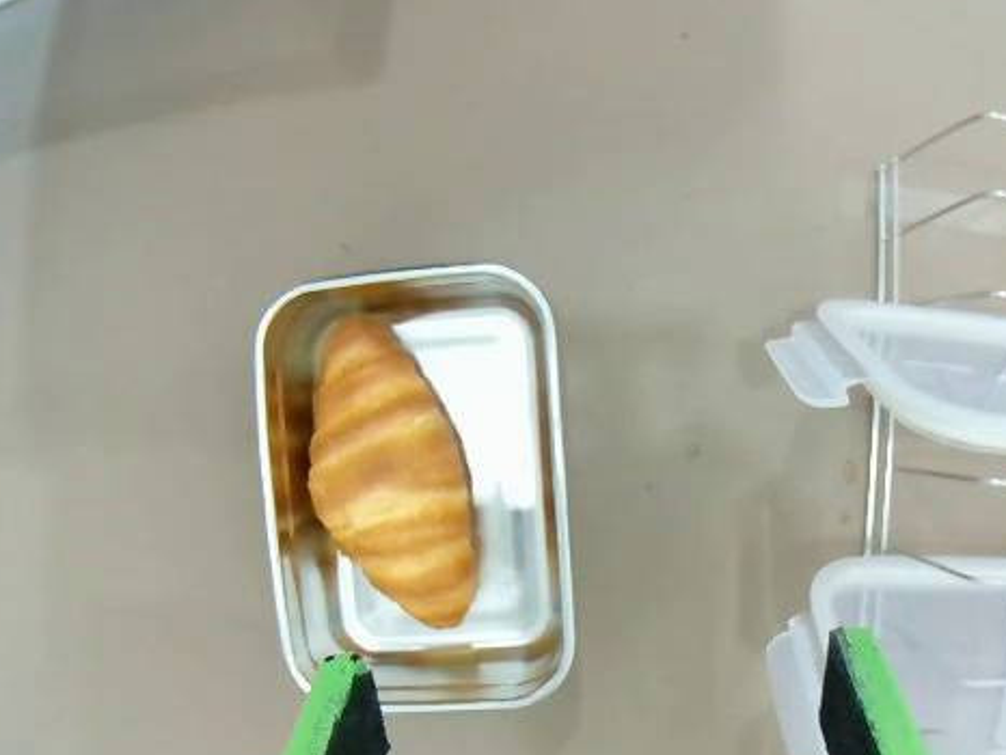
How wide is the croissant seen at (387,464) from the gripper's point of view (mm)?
70

